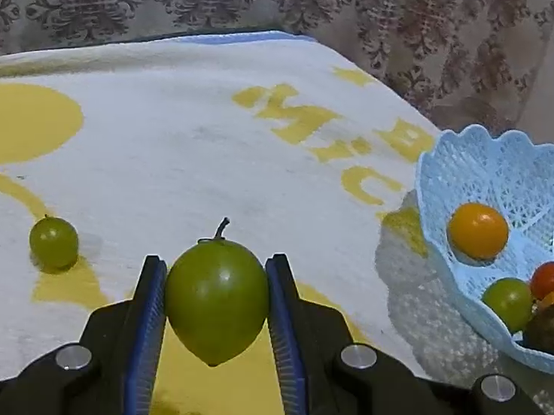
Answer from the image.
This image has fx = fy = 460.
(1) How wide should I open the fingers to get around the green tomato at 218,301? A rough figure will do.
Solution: Around 3 cm.
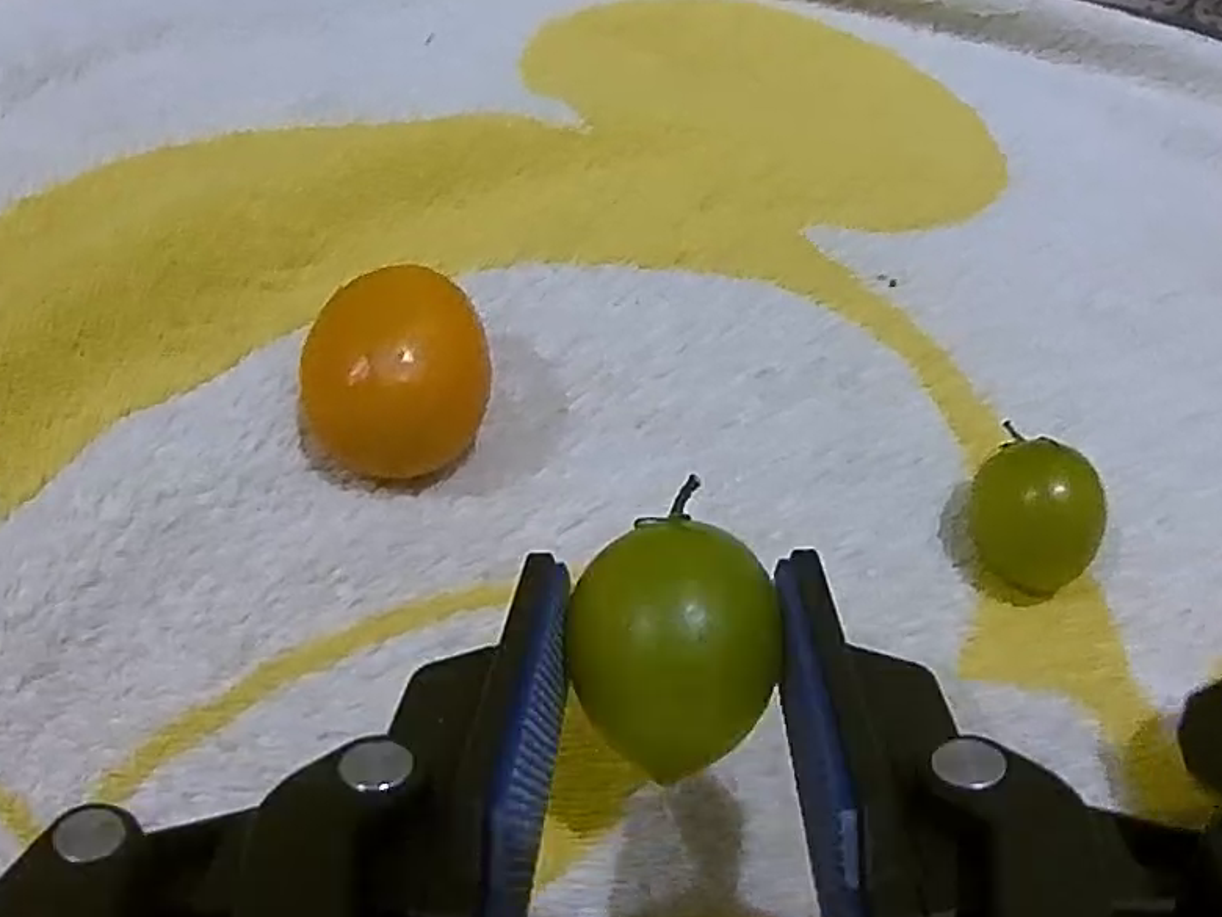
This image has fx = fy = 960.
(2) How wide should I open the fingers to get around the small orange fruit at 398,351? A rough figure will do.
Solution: Around 4 cm.
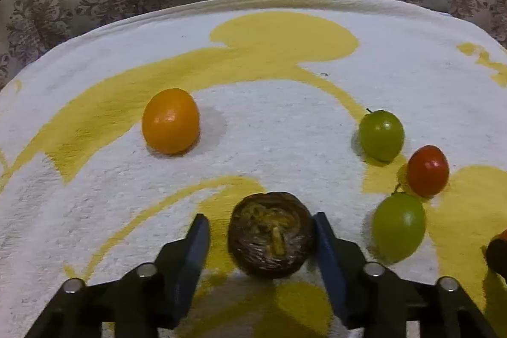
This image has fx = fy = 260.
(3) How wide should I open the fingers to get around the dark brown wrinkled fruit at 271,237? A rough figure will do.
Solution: Around 4 cm.
